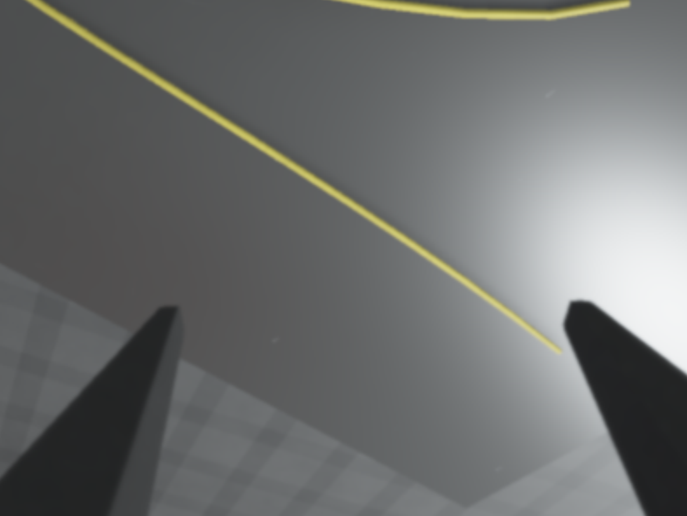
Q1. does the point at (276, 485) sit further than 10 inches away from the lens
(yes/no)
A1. Yes.

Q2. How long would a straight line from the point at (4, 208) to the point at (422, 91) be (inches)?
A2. Around 7.8 inches.

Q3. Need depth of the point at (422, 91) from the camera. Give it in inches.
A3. Around 9.3 inches.

